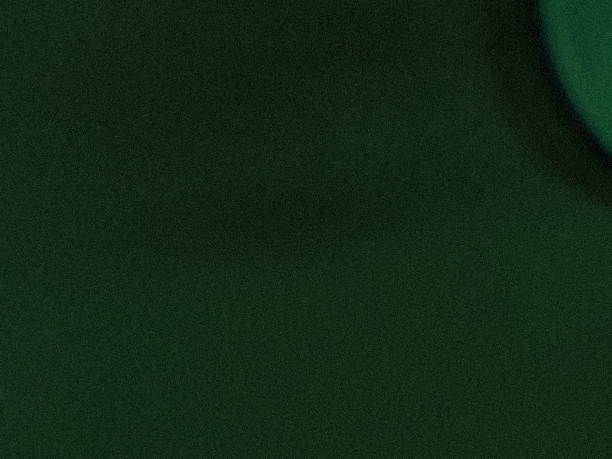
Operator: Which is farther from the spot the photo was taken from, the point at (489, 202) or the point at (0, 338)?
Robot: I think the point at (489, 202).
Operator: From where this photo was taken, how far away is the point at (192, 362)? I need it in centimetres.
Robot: Somewhere near 30cm.
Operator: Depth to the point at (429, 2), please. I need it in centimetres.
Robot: Its depth is about 34cm.
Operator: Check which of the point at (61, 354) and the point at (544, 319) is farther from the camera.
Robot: I'd go with the point at (544, 319).
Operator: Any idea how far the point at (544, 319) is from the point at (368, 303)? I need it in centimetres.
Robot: The distance is about 8cm.
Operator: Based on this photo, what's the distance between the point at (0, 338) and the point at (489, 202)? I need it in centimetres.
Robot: 21cm or so.
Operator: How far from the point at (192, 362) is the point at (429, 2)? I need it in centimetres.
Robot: My estimate is 19cm.
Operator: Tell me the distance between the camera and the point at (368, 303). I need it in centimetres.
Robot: I'd say 32cm.
